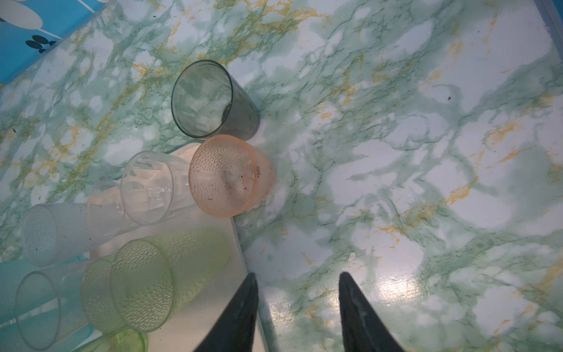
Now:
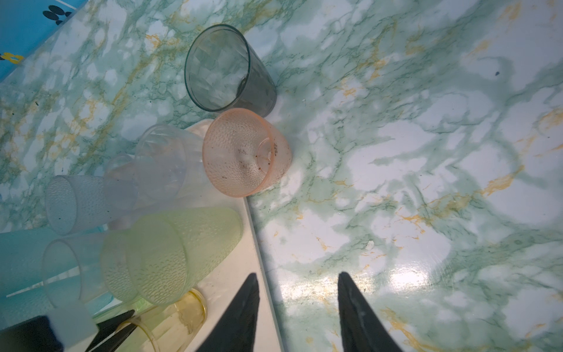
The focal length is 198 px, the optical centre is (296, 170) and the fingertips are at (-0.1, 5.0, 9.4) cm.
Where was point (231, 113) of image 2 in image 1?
[216, 139]
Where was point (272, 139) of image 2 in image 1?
[254, 162]
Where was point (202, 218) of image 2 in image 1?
[189, 240]
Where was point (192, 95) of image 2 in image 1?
[178, 122]
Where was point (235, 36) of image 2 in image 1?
[218, 69]
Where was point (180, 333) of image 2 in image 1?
out of view
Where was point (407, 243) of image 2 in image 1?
[385, 252]
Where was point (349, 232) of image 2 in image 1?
[331, 245]
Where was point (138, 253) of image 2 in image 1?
[122, 279]
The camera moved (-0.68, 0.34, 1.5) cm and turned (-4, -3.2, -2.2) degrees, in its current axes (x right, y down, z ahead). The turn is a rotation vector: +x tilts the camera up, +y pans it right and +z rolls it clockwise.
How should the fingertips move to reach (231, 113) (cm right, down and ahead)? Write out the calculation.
In image 1: (216, 139)
Lens distortion: small, but non-square pixels can throw off triangulation
Depth ≈ 17.8 cm
Right of the camera ≈ -5.9 cm
Down from the camera ≈ -4.8 cm
From the fingertips = (right, down, depth) − fingertips = (-5.9, -4.8, 17.8) − (-0.1, 5.0, 9.4) = (-5.8, -9.8, 8.4) cm
Would closing now pinch that exact spot? no
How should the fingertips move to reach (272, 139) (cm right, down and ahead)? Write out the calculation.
In image 1: (254, 162)
Lens distortion: small
Without the rotation = (254, 162) rotated by (4, 3.2, 2.2) degrees = (266, 147)
Shift in y = 147 − 139 = 8 px, too small to triangulate
Depth ≈ 16.6 cm
Right of the camera ≈ -2.0 cm
Down from the camera ≈ -2.4 cm
From the fingertips = (right, down, depth) − fingertips = (-2.0, -2.4, 16.6) − (-0.1, 5.0, 9.4) = (-1.9, -7.4, 7.2) cm
Would closing now pinch that exact spot? no
